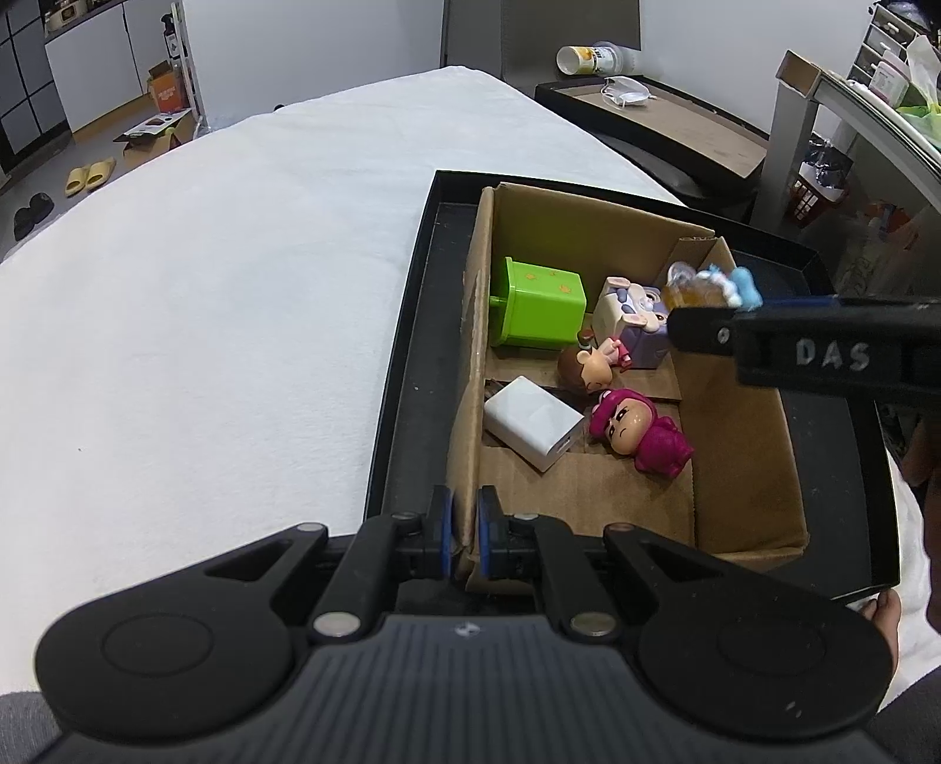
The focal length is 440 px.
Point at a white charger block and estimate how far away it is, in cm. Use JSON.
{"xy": [527, 417], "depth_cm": 22.4}
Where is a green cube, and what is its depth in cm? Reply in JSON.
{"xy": [537, 306], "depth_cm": 23.4}
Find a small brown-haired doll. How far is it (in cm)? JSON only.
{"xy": [583, 364], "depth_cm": 23.3}
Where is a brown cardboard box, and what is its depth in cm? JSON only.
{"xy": [736, 505], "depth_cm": 18.3}
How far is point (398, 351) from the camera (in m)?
0.253
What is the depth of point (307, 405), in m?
0.253
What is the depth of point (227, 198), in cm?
36.1
